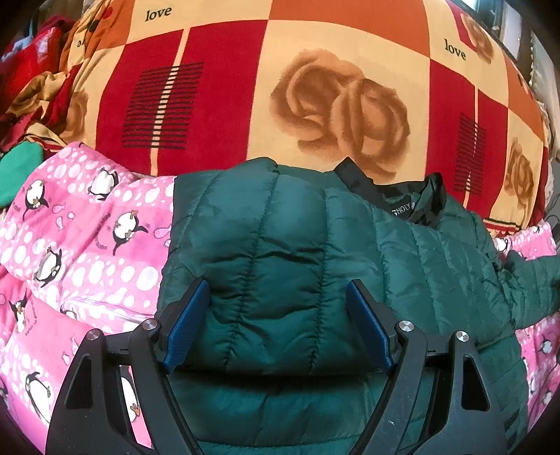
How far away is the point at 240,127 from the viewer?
252 millimetres

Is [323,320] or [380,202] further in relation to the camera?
[380,202]

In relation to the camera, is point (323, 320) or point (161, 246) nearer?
point (323, 320)

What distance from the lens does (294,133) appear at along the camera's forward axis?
9.96 inches

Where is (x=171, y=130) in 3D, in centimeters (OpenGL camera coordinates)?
(-14.6, 13.6, -25.0)

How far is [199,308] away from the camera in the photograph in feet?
0.321

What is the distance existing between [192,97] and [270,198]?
209mm

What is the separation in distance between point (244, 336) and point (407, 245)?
0.150 meters

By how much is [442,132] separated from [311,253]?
1.025 ft

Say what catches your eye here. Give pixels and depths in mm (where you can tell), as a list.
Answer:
- pink penguin blanket (80,242)
- dark green quilted puffer jacket (280,266): 127 mm

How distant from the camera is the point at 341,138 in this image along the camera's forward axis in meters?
0.254

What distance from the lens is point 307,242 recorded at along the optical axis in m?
0.142

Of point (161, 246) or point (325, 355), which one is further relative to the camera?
point (161, 246)

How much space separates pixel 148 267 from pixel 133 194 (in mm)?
114

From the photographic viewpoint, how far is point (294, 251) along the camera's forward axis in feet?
0.445

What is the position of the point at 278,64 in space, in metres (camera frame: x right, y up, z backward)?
(0.002, 0.219, -0.225)

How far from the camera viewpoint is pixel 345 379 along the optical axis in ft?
0.344

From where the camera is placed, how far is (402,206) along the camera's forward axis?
0.786 ft
